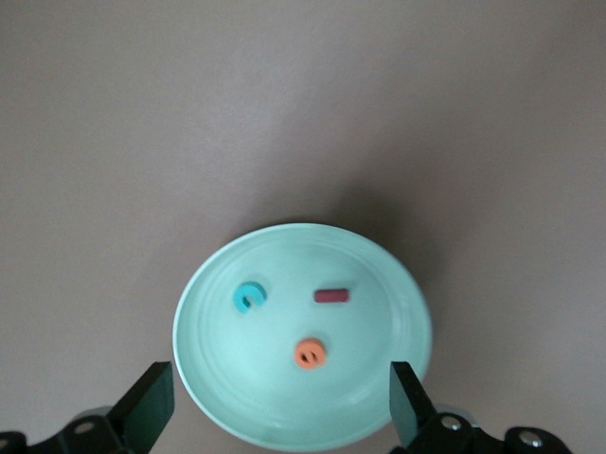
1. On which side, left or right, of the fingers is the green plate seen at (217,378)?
left
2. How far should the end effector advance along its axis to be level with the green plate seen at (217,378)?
~0.131m
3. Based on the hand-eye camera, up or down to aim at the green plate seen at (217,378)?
down
